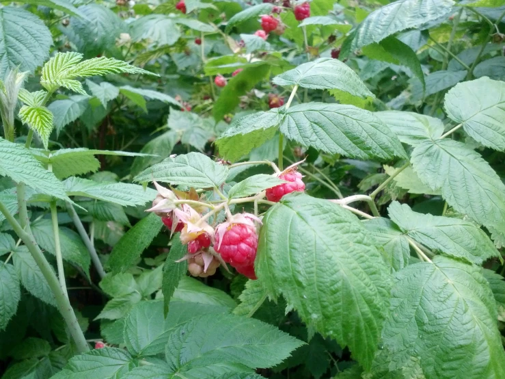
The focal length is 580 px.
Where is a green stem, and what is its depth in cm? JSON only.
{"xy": [58, 247], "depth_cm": 30.3}
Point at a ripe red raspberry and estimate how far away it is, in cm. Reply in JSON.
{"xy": [238, 245], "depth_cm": 21.9}
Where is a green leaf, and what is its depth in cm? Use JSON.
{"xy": [324, 271], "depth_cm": 20.6}
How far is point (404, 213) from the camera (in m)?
0.279
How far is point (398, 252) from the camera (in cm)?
25.7
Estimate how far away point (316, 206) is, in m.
0.219
